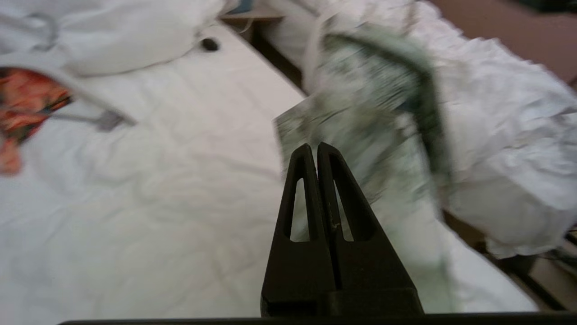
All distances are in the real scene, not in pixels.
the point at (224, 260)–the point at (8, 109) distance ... 546 mm
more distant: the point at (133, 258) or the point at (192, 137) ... the point at (192, 137)
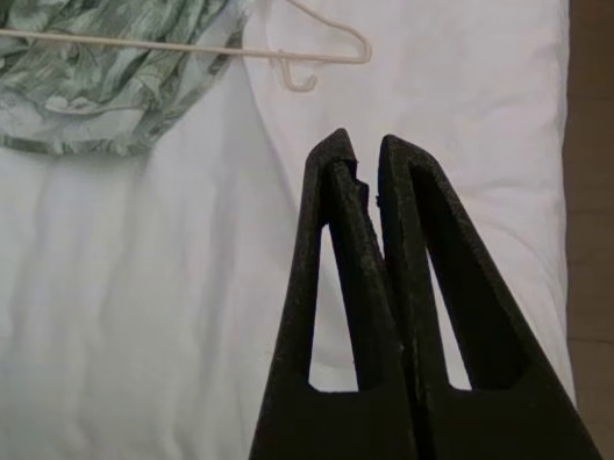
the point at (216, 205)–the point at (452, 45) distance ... 224 mm
